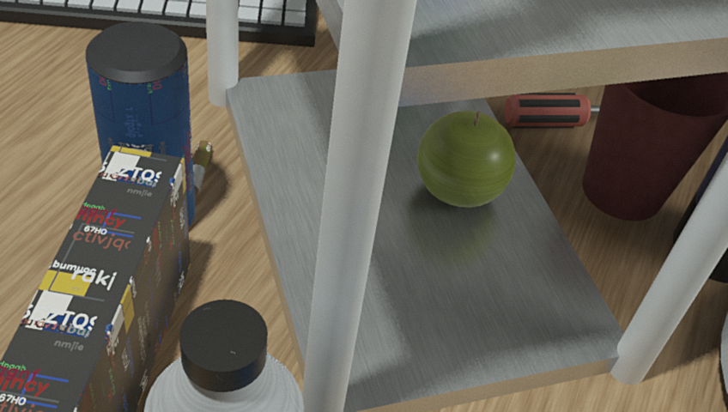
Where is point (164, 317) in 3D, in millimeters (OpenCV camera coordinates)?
(-112, 63, 475)

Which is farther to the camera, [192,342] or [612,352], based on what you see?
[612,352]

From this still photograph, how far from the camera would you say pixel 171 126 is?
465 millimetres

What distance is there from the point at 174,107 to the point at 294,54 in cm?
23.7

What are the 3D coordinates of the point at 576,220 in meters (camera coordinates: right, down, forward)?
(0.147, 0.010, 0.586)

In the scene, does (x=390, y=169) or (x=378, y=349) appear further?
(x=390, y=169)

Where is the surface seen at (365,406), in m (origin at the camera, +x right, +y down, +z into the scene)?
(0.001, 0.106, 0.447)

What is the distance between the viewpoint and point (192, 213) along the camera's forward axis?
21.08 inches

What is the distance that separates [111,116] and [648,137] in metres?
0.32

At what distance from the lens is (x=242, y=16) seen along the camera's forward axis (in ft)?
2.23

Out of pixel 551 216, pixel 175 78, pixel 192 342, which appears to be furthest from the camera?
pixel 551 216

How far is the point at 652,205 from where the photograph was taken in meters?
0.58

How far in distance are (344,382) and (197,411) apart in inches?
4.54

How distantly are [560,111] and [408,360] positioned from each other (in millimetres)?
258

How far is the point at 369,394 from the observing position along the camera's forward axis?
0.45 m

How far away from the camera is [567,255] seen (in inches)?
21.20

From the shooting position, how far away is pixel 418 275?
1.684 feet

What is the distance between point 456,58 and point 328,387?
18.1cm

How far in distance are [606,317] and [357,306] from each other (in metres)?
0.21

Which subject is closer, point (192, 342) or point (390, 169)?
point (192, 342)

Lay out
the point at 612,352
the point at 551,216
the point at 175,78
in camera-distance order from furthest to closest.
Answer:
the point at 551,216 → the point at 612,352 → the point at 175,78

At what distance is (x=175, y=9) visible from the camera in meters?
0.68

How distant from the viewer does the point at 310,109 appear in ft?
2.00
